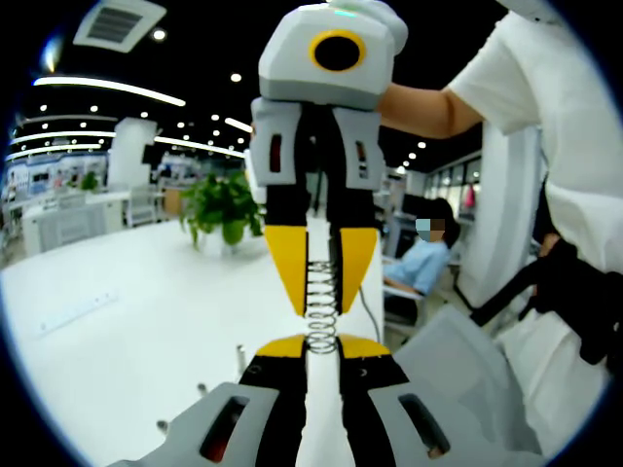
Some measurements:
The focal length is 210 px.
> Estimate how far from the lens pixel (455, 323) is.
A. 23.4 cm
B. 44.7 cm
A.
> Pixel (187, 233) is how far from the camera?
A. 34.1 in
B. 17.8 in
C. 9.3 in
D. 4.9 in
A.
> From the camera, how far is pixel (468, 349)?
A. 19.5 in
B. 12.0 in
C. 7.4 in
C.
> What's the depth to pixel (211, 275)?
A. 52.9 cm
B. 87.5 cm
A.
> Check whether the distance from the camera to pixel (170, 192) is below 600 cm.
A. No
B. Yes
B.
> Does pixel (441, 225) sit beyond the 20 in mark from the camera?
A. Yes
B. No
A.
